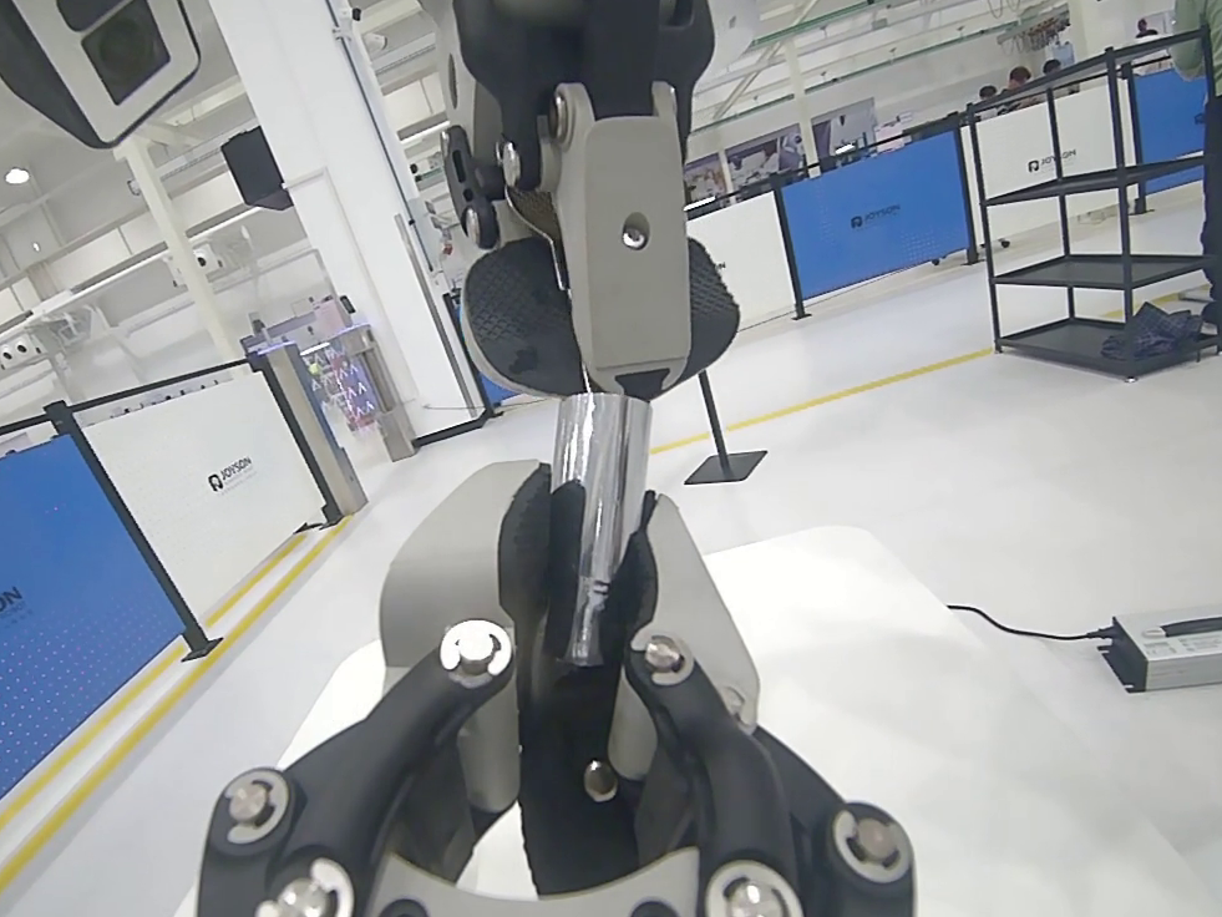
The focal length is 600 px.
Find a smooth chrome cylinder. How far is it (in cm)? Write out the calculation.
Pixel: (602, 434)
Endpoints: (581, 664), (606, 393)
Apparent size = √((606 - 581)² + (664 - 393)²) = 272 px
Real size ≈ 5.0 cm
Depth = focal length · real size / apparent size = 600 · 5.0 / 272 = 11.0 cm
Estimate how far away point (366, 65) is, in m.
4.410
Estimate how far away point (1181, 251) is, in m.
2.919
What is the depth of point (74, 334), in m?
5.299
